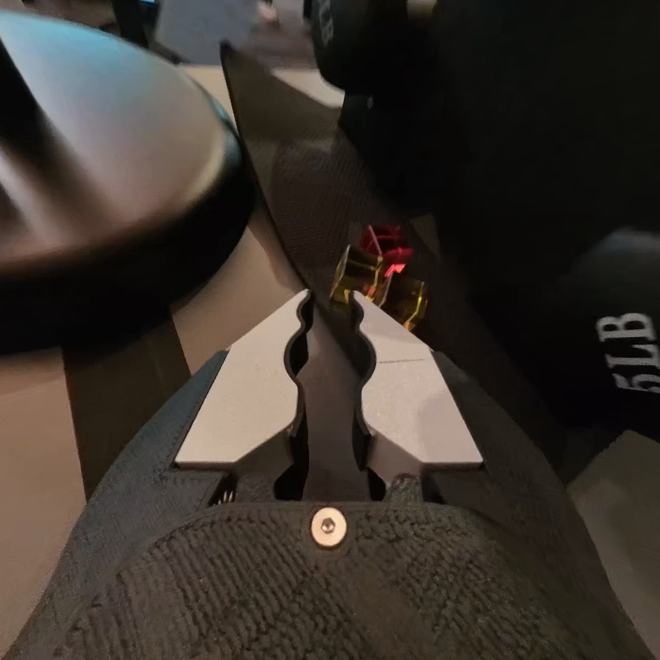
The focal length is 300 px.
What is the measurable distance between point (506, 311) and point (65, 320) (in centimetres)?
24.2

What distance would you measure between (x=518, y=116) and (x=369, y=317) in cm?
14.0

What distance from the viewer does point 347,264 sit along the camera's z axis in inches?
6.86

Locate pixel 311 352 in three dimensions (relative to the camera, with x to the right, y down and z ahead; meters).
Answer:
(-0.011, 0.013, 0.171)

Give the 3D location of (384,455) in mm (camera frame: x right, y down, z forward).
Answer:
(13, 29, 70)

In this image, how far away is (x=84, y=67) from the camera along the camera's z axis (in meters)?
0.182

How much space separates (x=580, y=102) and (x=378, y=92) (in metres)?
0.131

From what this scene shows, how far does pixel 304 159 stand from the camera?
22.3cm

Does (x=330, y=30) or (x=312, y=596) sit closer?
(x=312, y=596)

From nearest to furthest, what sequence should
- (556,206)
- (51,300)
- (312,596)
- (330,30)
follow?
(312,596), (51,300), (556,206), (330,30)

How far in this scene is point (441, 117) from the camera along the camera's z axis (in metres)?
0.186

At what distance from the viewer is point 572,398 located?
17.5cm

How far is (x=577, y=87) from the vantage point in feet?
0.420

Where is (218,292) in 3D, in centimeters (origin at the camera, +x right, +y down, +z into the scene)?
(-6.6, -2.2, 17.3)

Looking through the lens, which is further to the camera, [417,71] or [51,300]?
[417,71]

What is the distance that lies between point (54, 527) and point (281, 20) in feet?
9.573

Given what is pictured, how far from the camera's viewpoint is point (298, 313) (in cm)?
11.5

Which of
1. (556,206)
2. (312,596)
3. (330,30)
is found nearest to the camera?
(312,596)

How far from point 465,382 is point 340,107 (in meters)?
0.314

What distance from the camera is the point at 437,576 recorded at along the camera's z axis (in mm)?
46

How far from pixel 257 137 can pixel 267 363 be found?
188 millimetres

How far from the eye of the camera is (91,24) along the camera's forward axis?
1.414m

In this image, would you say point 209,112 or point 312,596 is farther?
point 209,112
